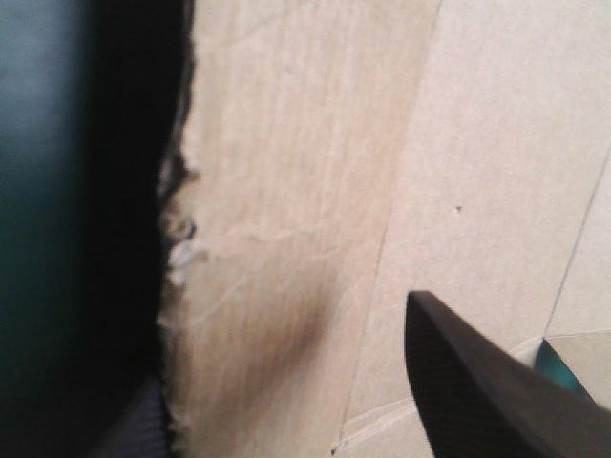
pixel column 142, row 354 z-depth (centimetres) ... 8.9
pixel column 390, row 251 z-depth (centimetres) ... 15.0
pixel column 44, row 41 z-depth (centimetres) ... 7.2
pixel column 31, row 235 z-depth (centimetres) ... 8.1
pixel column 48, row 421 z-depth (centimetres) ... 6.9
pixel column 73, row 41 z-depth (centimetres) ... 7.4
